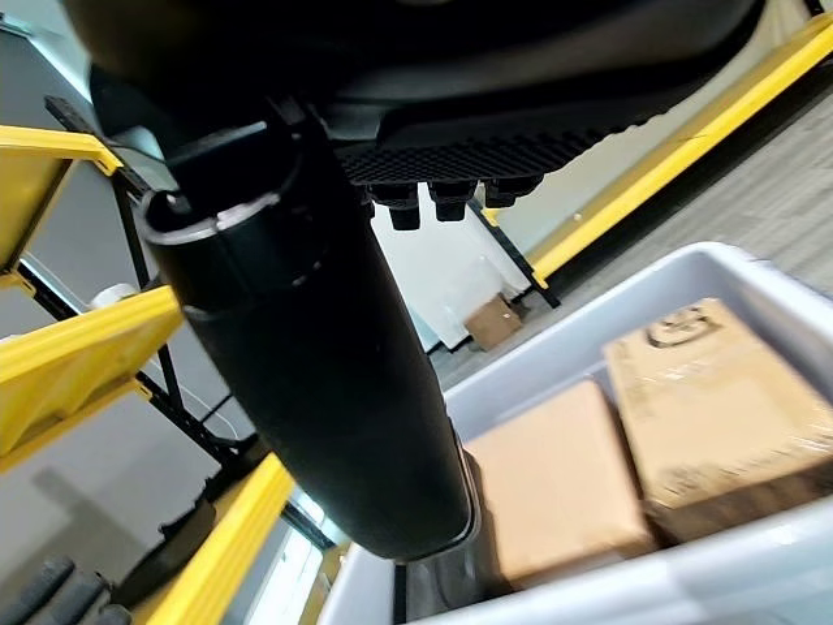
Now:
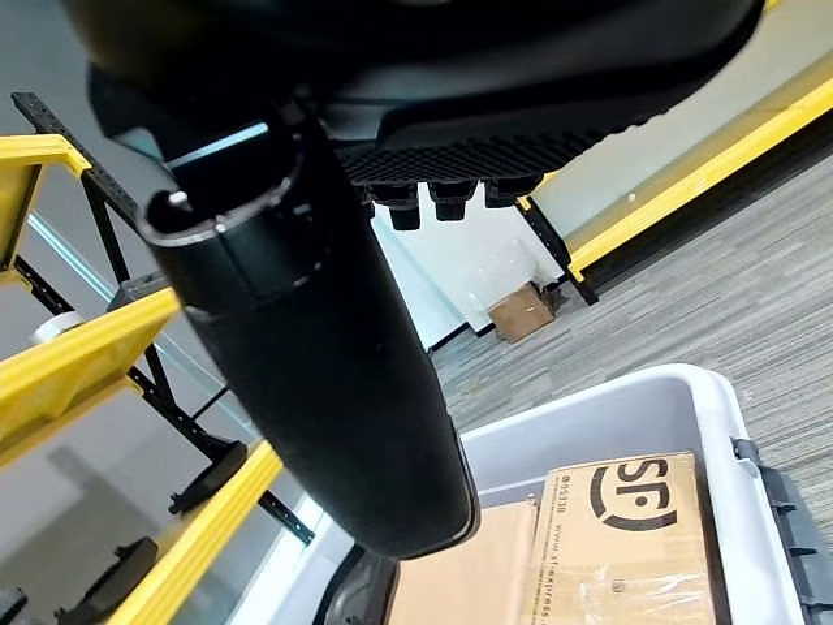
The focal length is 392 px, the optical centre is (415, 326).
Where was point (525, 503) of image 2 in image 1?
[584, 382]
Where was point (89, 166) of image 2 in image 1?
[121, 164]
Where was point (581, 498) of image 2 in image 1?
[639, 346]
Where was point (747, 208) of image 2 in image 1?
[673, 218]
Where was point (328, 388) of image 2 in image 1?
on the gripper
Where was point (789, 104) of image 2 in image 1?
[695, 135]
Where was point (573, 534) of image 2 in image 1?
[639, 367]
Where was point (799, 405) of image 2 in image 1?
hidden
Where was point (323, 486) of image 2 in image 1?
on the gripper
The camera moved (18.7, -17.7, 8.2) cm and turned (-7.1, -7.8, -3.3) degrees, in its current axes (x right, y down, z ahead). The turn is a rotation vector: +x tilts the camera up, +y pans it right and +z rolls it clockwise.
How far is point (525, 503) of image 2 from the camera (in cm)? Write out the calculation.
In image 1: (584, 382)
Lens distortion: small
Corrected for the turn = (584, 382) rotated by (7.1, 7.8, 3.3) degrees = (647, 347)
Disparity in y = 347 − 503 = -156 px
Pixels from centre = 347 − 326 = 21 px
Depth = (focal length × move down − pixels from centre × move ahead) ÷ disparity = (392 × (-17.7) − 21 × 8.2) ÷ (-156) = (-6938.4 − 172.2) ÷ (-156) = -7110.6 ÷ (-156) = 45.6 cm
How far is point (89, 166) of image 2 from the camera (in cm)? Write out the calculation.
In image 1: (121, 164)
Lens distortion: small
Corrected for the turn = (121, 164) rotated by (7.1, 7.8, 3.3) degrees = (193, 106)
Disparity in x = 193 − 89 = 104 px
Pixels from centre = 193 − 415 = -222 px
Depth = (focal length × move right − pixels from centre × move ahead) ÷ disparity = (392 × 18.7 − (-222) × 8.2) ÷ 104 = (7330.4 − (-1820.4)) ÷ 104 = 9150.8 ÷ 104 = 88.0 cm
